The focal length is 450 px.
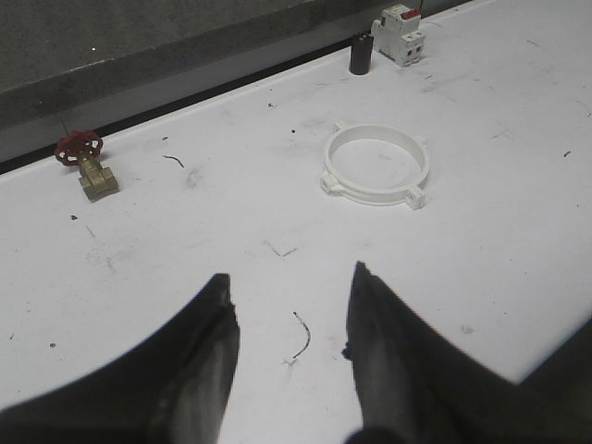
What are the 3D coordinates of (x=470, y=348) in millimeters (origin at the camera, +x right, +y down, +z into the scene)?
(145, 123, 381)

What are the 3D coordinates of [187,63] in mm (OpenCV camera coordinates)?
(-137, -173, 570)

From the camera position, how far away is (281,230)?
466mm

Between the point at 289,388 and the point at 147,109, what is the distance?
0.40 metres

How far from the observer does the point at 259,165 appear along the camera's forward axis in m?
0.53

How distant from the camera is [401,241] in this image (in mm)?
457

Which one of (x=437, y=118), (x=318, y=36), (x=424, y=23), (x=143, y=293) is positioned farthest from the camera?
(x=424, y=23)

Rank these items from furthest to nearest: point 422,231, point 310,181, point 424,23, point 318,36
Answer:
point 424,23 > point 318,36 > point 310,181 > point 422,231

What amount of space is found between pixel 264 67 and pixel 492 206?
365 millimetres

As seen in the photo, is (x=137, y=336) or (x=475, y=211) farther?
(x=475, y=211)

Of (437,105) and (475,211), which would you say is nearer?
(475,211)

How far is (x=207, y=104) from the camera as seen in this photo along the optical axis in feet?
2.01

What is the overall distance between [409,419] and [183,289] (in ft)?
1.20

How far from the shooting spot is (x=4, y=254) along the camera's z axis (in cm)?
44.3

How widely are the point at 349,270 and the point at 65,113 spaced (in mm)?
367

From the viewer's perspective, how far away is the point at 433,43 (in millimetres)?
727

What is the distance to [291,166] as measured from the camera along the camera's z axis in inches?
20.94

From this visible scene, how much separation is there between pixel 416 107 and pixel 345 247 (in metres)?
0.26

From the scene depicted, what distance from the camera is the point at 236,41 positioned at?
0.59 m

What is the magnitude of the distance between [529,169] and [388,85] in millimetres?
224

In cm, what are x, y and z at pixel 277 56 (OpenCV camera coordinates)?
(-2.8, -20.8, 65.5)

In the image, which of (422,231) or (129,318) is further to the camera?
(422,231)

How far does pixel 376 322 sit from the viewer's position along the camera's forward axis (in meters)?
0.10
